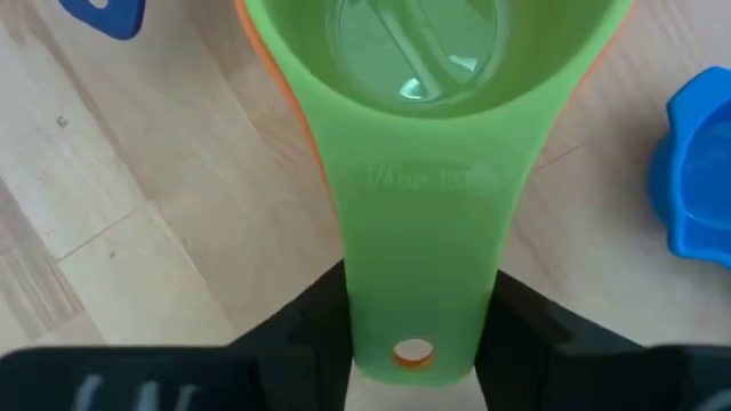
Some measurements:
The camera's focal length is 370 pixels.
### Checking: how far is the green plastic measuring cup at (422, 136) from pixel (267, 300)? A rough figure will do.
94 mm

### From the camera's point of view, is pixel (173, 217) or the green plastic measuring cup at (422, 136) farther away?
Pixel (173, 217)

### What's the distance from my viewpoint to pixel (112, 257)? A rough figure will do.
135 mm

